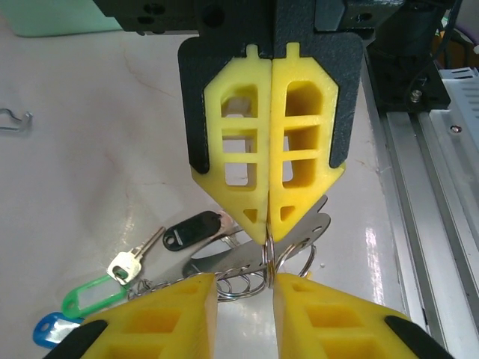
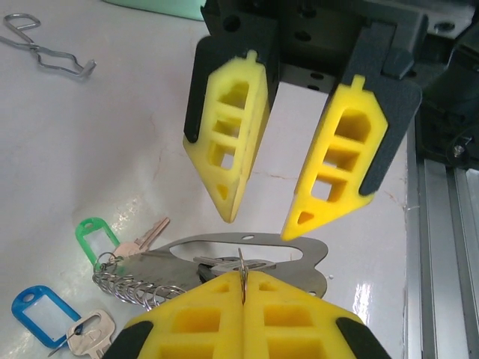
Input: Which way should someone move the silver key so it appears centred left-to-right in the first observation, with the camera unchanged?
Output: right
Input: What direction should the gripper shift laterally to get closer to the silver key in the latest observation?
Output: left
